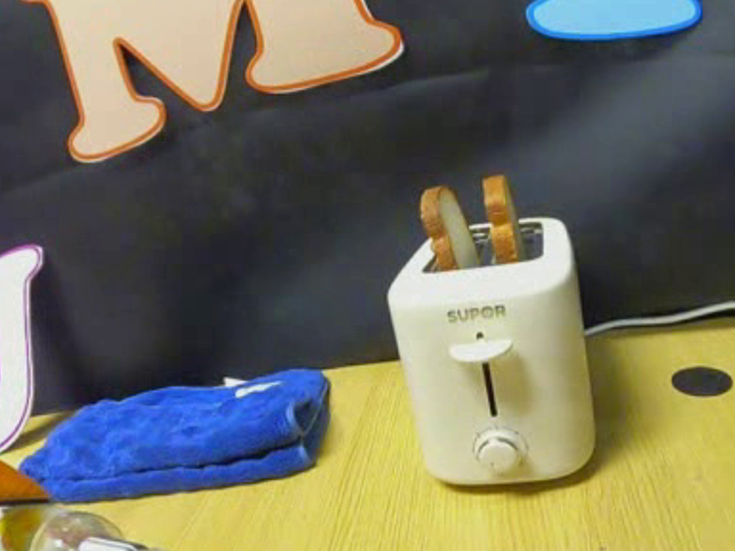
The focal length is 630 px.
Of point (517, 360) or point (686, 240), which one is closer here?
point (517, 360)

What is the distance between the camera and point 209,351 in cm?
73.8

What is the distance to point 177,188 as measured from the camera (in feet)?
2.195

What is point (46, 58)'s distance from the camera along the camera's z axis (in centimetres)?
60.6

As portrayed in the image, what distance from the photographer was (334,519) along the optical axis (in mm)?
411

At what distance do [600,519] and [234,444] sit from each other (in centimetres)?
31.1

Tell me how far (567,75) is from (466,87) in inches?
3.83

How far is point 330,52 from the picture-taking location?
585mm

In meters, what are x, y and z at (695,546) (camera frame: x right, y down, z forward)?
(0.190, 0.171, 0.284)

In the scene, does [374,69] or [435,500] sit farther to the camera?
[374,69]

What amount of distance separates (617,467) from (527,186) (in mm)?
327

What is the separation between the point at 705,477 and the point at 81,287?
0.730 meters

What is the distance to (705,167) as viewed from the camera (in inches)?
20.69

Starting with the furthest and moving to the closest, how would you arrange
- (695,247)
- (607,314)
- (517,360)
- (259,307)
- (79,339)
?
(79,339), (259,307), (607,314), (695,247), (517,360)

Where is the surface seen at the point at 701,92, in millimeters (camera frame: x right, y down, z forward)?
(301, -219, 506)

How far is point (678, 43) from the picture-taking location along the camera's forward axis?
19.63 inches

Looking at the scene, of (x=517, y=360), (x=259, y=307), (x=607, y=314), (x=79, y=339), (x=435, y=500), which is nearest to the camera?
(x=517, y=360)

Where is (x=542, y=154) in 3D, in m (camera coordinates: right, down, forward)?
(0.164, -0.141, 0.578)

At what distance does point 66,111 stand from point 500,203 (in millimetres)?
513

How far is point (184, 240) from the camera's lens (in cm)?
69.2

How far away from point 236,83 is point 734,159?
498mm

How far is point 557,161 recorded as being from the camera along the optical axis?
575 millimetres

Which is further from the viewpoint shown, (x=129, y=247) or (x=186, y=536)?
(x=129, y=247)
